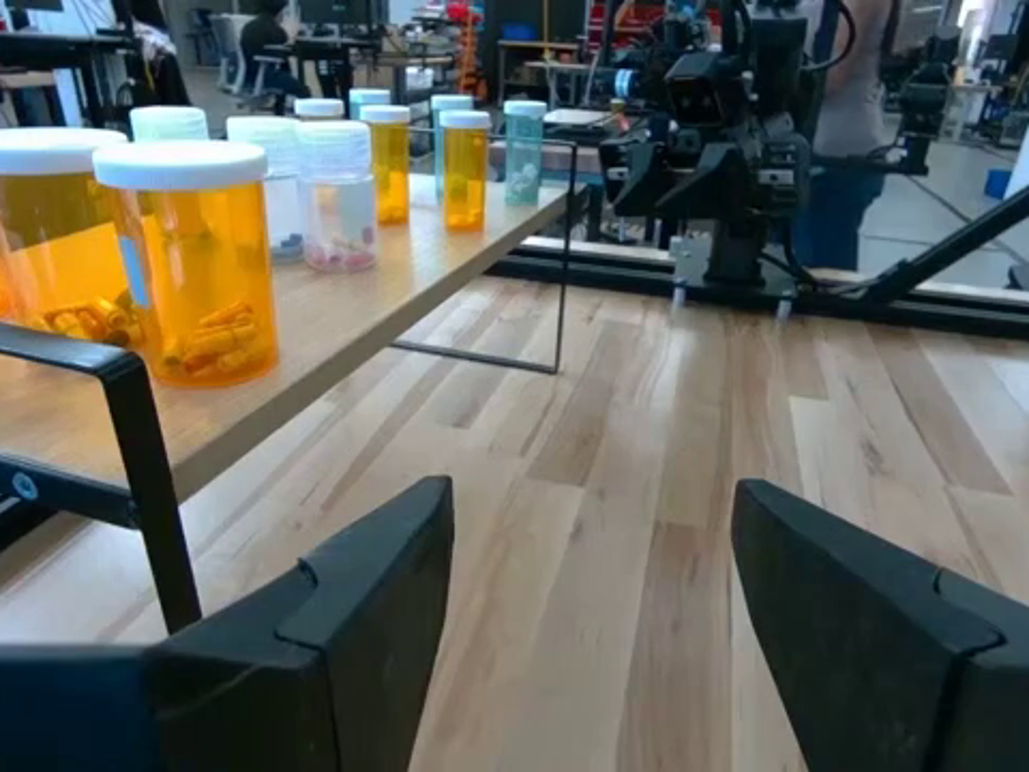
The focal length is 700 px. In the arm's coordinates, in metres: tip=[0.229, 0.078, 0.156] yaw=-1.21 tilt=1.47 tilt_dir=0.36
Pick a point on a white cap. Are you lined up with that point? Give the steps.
White cap: at (3, 151)
Going straight down, the gripper lands: below the picture
Gap right in the picture ~ -0.157 m
Gap up in the picture ~ 0.102 m
Picture right, in the arm's axes = (cos(yaw), sin(yaw)) = (cos(-1.21), sin(-1.21)) = (0.353, -0.936)
Picture up, in the arm's axes = (-sin(yaw), cos(yaw)) = (0.936, 0.353)
Move = gap right * picture right + gap up * picture up = -0.157 * (0.353, -0.936) + 0.102 * (0.936, 0.353) = (0.040, 0.183) m
Target = tip + move = (0.229, 0.078) + (0.040, 0.183) = (0.269, 0.261) m
Distance to move = sqrt(0.040**2 + 0.183**2) = 0.187 m
Lined up (within 0.02 m)? 0.187 >= 0.02, so no
